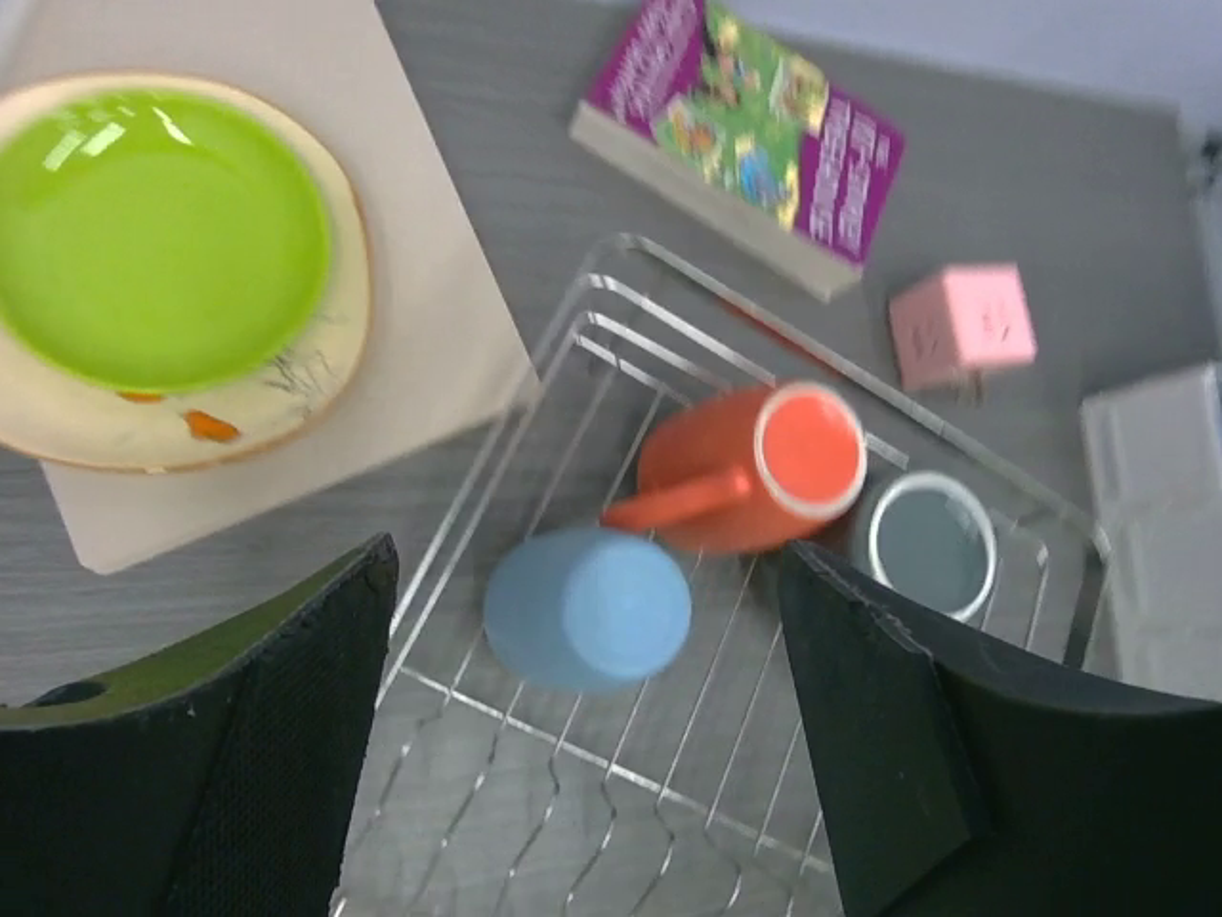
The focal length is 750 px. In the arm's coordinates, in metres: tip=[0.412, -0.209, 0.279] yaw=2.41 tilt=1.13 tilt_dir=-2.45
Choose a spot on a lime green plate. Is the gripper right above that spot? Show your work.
Lime green plate: pixel (167, 230)
Spot straight below the gripper: (450, 607)
Offset right in the picture ≈ -0.146 m
Offset up in the picture ≈ 0.174 m
Picture right, in the arm's axes = (cos(yaw), sin(yaw)) = (cos(2.41), sin(2.41)) = (-0.744, 0.668)
Picture up, in the arm's axes = (-sin(yaw), cos(yaw)) = (-0.668, -0.744)
Move = offset right × picture right + offset up × picture up = -0.146 × (-0.744, 0.668) + 0.174 × (-0.668, -0.744) = (-0.008, -0.227) m
Target = tip + move = (0.412, -0.209) + (-0.008, -0.227) = (0.404, -0.436) m
Length of the move = √((-0.008)² + (-0.227)²) = 0.227 m
Lined up (within 0.02 m)? 0.227 ≥ 0.02, so no
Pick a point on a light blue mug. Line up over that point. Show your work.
Light blue mug: pixel (587, 606)
Spot straight below the gripper: (450, 607)
Offset right in the picture ≈ 0.034 m
Offset up in the picture ≈ -0.004 m
Picture right, in the arm's axes = (cos(yaw), sin(yaw)) = (cos(2.41), sin(2.41)) = (-0.744, 0.668)
Picture up, in the arm's axes = (-sin(yaw), cos(yaw)) = (-0.668, -0.744)
Move = offset right × picture right + offset up × picture up = 0.034 × (-0.744, 0.668) + (-0.004) × (-0.668, -0.744) = (-0.023, 0.026) m
Target = tip + move = (0.412, -0.209) + (-0.023, 0.026) = (0.389, -0.183) m
Length of the move = √((-0.023)² + 0.026²) = 0.035 m
Lined up before the move (within 0.02 m)? 0.035 ≥ 0.02, so no
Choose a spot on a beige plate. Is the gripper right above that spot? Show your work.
Beige plate: pixel (58, 419)
Spot straight below the gripper: (450, 607)
Offset right in the picture ≈ -0.181 m
Offset up in the picture ≈ 0.081 m
Picture right, in the arm's axes = (cos(yaw), sin(yaw)) = (cos(2.41), sin(2.41)) = (-0.744, 0.668)
Picture up, in the arm's axes = (-sin(yaw), cos(yaw)) = (-0.668, -0.744)
Move = offset right × picture right + offset up × picture up = -0.181 × (-0.744, 0.668) + 0.081 × (-0.668, -0.744) = (0.081, -0.181) m
Target = tip + move = (0.412, -0.209) + (0.081, -0.181) = (0.493, -0.390) m
Length of the move = √(0.081² + (-0.181)²) = 0.198 m
Lined up (within 0.02 m)? 0.198 ≥ 0.02, so no
